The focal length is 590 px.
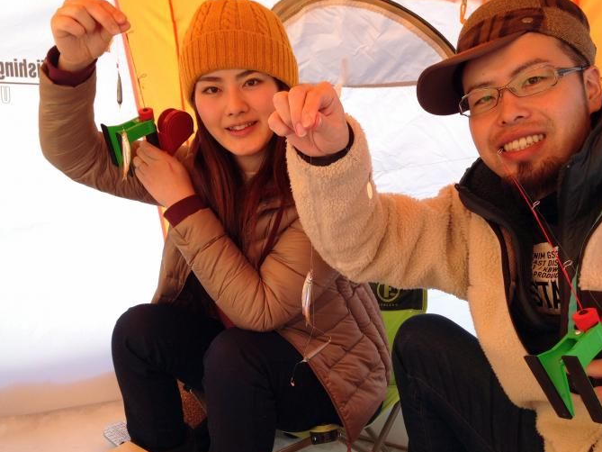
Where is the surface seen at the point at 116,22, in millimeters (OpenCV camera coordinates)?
(-354, -390, 1141)

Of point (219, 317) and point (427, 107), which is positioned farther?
point (219, 317)

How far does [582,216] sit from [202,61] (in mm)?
808

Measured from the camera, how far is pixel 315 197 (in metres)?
0.92

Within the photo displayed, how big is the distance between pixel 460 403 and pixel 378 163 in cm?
117

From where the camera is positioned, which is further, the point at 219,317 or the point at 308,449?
the point at 308,449

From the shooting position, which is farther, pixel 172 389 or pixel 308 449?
pixel 308 449

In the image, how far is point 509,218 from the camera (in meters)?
0.95

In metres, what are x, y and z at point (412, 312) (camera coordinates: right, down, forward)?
(0.31, 0.24, 1.66)

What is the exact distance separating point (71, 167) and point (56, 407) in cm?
105

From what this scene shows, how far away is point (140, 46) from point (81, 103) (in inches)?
32.1

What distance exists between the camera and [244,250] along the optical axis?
50.8 inches

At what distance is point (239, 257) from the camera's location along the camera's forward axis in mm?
1190

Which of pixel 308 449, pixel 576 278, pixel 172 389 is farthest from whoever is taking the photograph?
pixel 308 449

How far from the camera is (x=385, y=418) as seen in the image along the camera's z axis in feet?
6.15

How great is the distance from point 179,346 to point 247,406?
0.25 m

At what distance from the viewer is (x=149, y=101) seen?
6.74ft

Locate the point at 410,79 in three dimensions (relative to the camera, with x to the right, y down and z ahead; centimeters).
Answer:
(36, -48, 196)

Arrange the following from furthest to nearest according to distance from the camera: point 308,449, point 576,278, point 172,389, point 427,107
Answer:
1. point 308,449
2. point 172,389
3. point 427,107
4. point 576,278

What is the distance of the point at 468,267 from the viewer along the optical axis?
3.37ft

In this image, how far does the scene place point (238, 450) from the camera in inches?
42.9

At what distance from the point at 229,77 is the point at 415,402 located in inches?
29.9

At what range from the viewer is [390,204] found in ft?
3.31
